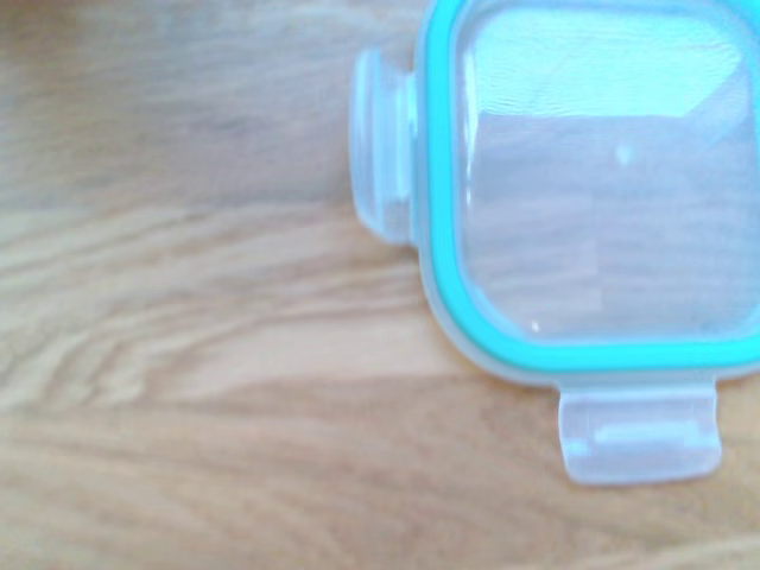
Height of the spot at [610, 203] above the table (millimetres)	0
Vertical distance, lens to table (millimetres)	208
